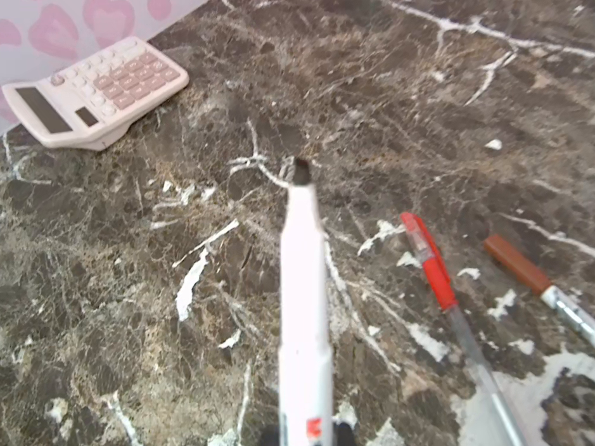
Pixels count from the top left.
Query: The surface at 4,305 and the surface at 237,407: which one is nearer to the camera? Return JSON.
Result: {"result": "surface at 237,407"}
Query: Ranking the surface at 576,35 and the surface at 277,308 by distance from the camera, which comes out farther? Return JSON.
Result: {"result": "surface at 576,35"}
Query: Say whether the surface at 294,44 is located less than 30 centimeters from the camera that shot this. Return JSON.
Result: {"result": false}
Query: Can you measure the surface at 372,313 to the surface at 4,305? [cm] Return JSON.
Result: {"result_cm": 27.4}
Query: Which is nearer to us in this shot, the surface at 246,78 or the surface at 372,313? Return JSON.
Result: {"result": "surface at 372,313"}
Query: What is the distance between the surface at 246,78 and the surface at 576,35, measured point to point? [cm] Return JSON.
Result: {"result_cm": 29.7}
